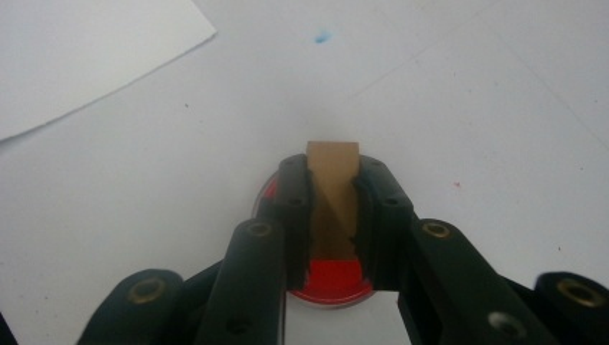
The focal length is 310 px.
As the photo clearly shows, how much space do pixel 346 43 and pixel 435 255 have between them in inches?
7.20

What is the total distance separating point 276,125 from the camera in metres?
0.190

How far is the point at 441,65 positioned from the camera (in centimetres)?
22.0

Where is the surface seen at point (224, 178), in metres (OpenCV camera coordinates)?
(-0.045, 0.004, 0.176)

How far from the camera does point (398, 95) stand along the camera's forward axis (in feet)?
0.683

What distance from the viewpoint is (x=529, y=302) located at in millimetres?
62

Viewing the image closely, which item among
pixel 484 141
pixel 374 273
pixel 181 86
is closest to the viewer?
pixel 374 273

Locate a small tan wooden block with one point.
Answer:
[332,194]

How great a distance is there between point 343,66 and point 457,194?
0.110 m

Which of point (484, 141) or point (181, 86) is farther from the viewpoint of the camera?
point (484, 141)

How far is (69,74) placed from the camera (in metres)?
0.180

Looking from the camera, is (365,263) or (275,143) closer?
(365,263)

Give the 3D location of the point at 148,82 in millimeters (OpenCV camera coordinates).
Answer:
(-93, -54, 186)

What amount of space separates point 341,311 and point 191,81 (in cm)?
15.9

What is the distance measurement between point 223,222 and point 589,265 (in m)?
0.227

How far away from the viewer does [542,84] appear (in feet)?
0.751

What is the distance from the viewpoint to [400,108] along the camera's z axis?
20.5 centimetres

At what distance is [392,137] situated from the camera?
199 mm
